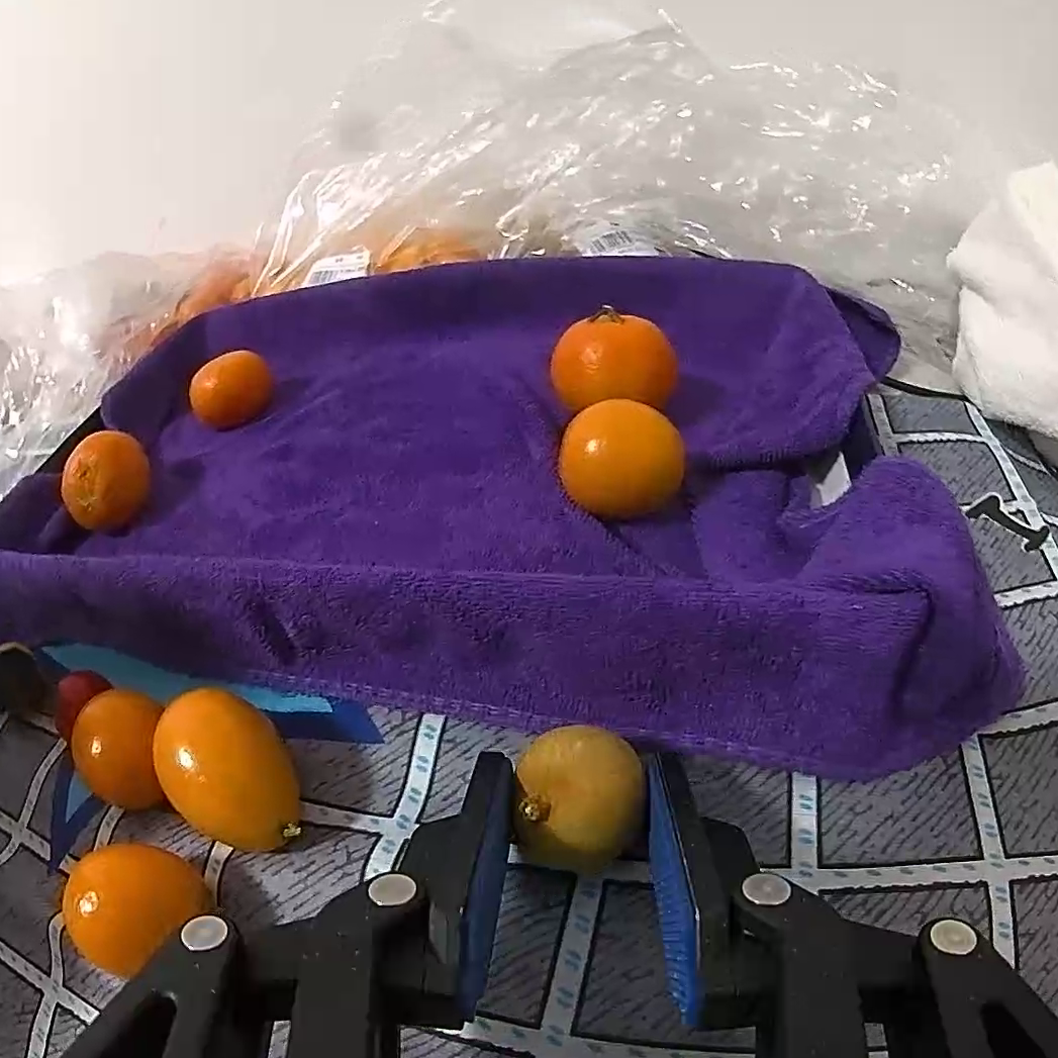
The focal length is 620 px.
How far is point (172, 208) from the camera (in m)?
0.37
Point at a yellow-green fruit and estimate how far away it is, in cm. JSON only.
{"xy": [579, 808], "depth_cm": 10.2}
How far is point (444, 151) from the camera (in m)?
0.31
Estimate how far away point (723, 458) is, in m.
0.18
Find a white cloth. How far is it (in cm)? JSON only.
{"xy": [1034, 344], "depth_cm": 16.9}
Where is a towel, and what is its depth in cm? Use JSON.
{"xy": [383, 540], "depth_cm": 18.1}
